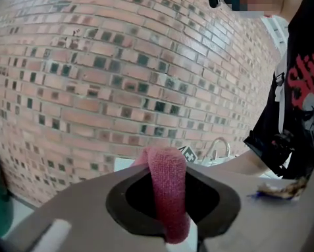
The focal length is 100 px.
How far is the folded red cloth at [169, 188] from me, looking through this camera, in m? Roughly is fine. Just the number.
0.08
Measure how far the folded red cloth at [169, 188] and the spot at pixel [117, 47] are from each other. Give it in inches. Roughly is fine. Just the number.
20
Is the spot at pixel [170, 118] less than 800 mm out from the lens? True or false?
True
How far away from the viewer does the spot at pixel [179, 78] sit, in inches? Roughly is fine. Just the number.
17
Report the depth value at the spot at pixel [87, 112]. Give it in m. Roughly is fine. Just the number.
0.41
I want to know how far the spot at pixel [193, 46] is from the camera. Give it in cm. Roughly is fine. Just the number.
39
